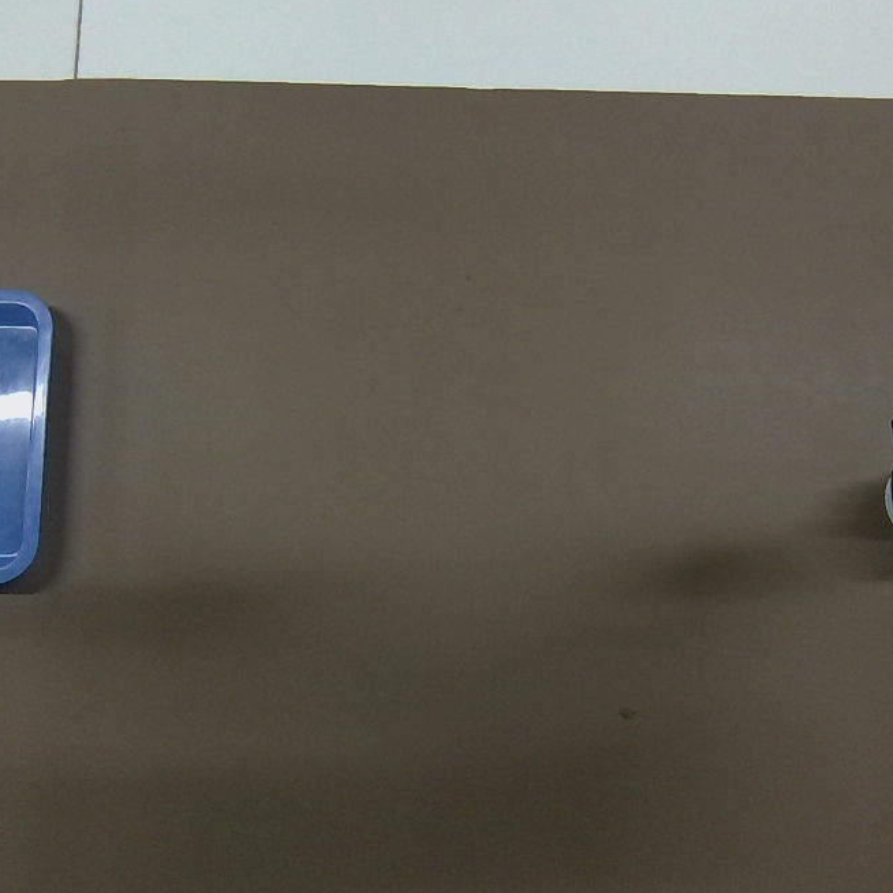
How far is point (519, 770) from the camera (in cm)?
84.4
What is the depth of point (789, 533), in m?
0.88
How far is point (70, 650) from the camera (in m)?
0.85
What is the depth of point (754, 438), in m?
0.89
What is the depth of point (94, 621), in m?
0.85
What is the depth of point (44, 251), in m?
0.90
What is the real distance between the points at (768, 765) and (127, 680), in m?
0.58
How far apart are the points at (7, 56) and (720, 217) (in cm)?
72.7
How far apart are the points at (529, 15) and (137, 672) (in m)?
0.74
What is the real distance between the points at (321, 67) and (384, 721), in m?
0.64
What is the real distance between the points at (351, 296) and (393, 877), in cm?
53.2
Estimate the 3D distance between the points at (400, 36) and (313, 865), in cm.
79.5
